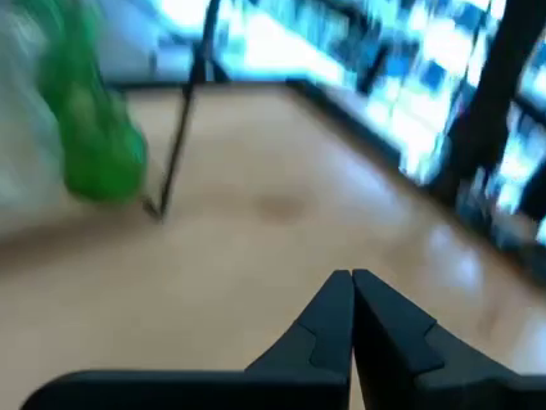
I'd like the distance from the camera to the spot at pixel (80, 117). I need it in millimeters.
351 millimetres
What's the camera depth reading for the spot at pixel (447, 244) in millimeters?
559 millimetres
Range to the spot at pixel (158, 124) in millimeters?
554 millimetres
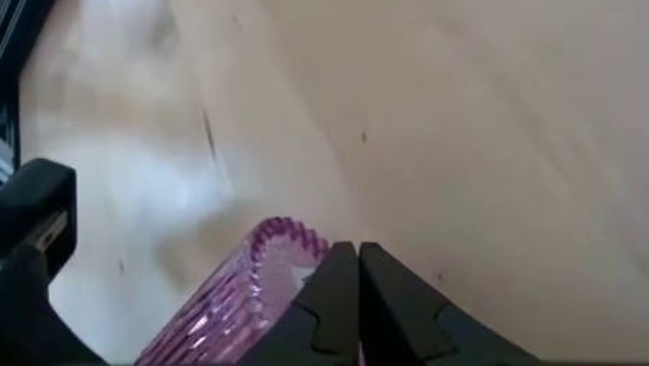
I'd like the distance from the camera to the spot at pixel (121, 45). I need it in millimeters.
285 millimetres
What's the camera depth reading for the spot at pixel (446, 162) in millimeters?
118 millimetres
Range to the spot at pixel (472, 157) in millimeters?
113 millimetres
